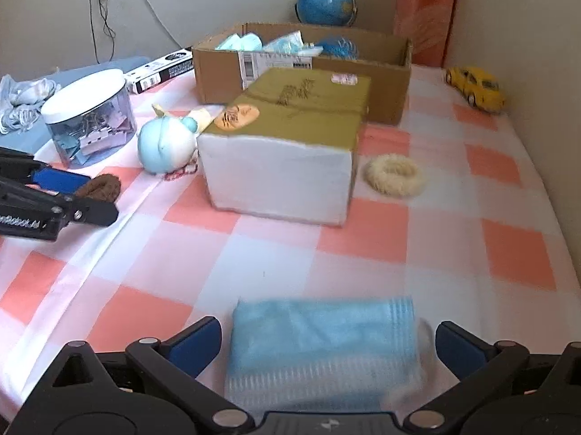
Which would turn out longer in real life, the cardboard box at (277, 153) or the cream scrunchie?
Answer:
The cardboard box
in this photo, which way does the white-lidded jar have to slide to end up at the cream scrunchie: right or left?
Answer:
Right
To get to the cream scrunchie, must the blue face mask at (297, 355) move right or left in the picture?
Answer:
Right
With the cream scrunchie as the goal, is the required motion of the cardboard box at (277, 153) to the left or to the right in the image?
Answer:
Right
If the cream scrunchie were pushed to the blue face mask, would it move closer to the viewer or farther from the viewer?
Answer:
Closer
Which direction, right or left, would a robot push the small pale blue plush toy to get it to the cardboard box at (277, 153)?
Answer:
Right
